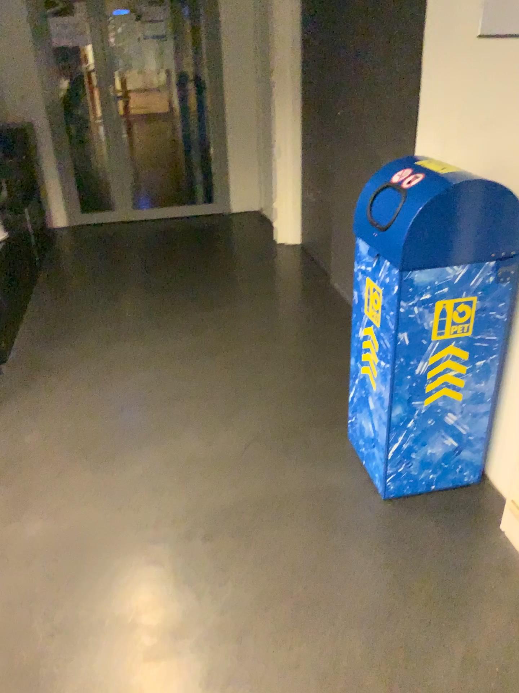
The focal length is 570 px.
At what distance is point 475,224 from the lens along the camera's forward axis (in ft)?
5.18

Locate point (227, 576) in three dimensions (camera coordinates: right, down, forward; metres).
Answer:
(-0.09, 0.72, 1.74)

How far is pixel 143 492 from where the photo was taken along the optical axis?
2.08m

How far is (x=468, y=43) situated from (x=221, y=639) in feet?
6.26

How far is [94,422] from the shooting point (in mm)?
2488

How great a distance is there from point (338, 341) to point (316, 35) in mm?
1848

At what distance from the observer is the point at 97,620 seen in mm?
1622

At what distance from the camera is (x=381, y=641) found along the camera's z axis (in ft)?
5.02

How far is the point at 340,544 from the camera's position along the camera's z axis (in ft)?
6.01

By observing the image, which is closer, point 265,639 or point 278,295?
point 265,639

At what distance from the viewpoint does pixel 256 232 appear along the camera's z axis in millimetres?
4879

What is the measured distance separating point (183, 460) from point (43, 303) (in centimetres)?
193

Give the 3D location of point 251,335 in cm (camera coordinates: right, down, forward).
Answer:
(-4, -2, 318)

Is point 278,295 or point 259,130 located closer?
point 278,295

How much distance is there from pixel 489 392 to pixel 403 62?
1.40m

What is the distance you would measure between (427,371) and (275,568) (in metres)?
0.76

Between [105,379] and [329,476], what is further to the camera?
[105,379]

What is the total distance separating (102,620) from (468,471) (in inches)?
50.5

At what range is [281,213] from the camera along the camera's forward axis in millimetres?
4434

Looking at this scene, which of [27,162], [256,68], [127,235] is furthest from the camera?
[127,235]

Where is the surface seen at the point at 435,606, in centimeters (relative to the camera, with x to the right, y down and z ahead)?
(50, 75, 162)

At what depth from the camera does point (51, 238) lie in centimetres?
488

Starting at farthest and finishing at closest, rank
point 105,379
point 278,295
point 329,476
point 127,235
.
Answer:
1. point 127,235
2. point 278,295
3. point 105,379
4. point 329,476
